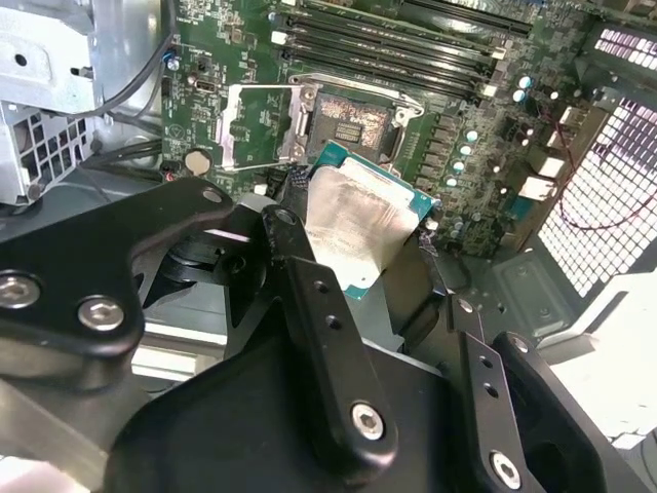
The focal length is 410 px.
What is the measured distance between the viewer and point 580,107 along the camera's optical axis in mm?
290

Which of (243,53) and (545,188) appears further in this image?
(545,188)

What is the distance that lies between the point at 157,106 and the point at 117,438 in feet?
1.045

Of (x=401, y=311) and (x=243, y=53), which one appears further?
(x=243, y=53)

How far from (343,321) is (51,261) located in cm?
5.1

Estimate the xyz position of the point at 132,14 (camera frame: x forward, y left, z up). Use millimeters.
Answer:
(284, 137, 162)

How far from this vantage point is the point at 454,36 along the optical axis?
0.888 ft

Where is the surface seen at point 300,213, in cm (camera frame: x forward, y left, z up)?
(12.7, 0.8, 1.0)

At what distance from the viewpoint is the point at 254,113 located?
0.310 metres

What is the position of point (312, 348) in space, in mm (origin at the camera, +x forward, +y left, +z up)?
(71, 2, -18)

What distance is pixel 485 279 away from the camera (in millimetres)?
336

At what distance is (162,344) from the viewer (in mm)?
241

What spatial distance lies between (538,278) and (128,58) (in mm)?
344

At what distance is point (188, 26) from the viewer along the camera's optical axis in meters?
0.276

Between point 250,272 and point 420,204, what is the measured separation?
2.65 inches

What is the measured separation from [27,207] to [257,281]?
0.274 metres

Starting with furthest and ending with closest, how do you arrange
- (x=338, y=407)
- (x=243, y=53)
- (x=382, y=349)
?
(x=243, y=53), (x=382, y=349), (x=338, y=407)

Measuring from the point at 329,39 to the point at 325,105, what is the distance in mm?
44

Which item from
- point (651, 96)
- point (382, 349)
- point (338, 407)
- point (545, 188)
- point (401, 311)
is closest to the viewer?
point (338, 407)

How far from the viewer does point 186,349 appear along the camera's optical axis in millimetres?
243

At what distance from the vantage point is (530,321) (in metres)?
0.276

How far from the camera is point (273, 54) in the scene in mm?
285

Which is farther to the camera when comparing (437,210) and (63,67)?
(437,210)
